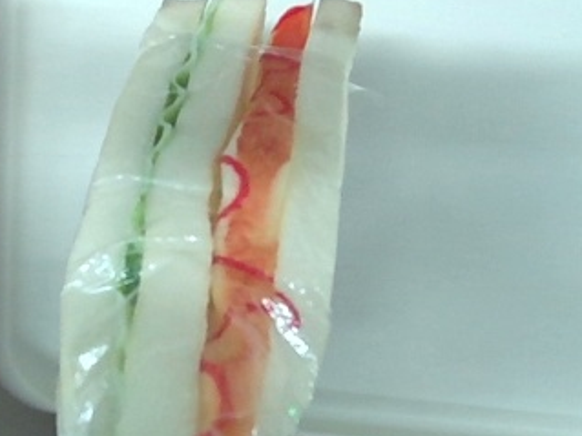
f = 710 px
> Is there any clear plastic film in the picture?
Yes, clear plastic film covers the food.
> the depth at the surface at (391, 48)? (in mm)
264 mm
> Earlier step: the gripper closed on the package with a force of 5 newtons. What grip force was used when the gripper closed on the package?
The gripper closed with a force of 5 newtons.
> Which of the surface at (489, 137) and the surface at (183, 296) is at the greater distance from the camera?
the surface at (489, 137)
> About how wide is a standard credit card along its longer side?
A standard credit card is about 8.6 centimetres along its longer side.
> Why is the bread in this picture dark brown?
The bread is not dark brown; it is white.
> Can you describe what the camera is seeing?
A white-bread sandwich in clear plastic wrap is seen close up, with its cut fillings showing. One layer is green and another is orange-red with thin red strips. Behind it is a pale, smooth surface with a raised edge, which looks like a tray or shallow bin.
> The surface at (535, 72) and the sandwich at (208, 314): distance? (in mm)
209 mm
